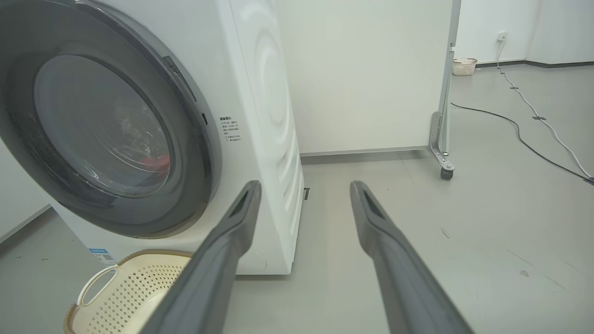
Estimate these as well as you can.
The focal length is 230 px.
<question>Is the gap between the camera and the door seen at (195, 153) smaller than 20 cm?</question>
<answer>No</answer>
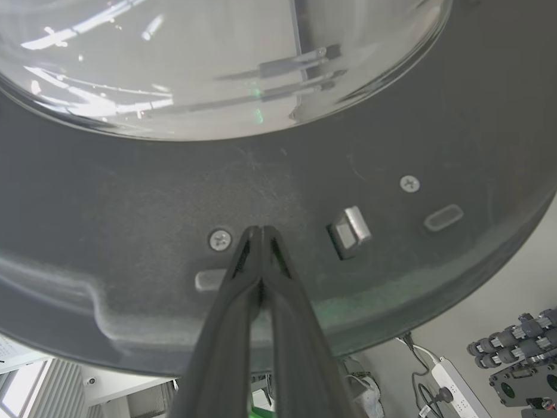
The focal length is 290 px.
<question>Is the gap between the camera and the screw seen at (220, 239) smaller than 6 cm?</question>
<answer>No</answer>
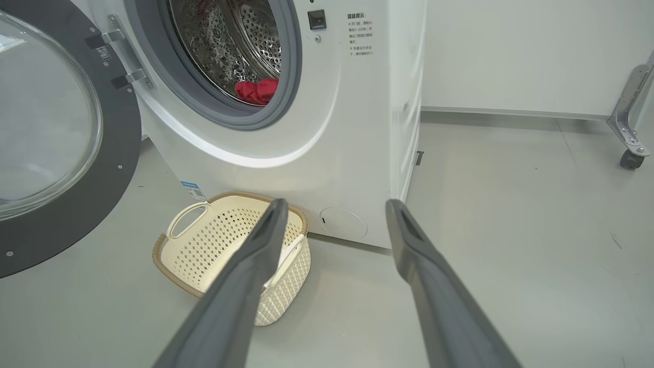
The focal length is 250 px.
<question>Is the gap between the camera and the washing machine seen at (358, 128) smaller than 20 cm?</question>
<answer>No</answer>
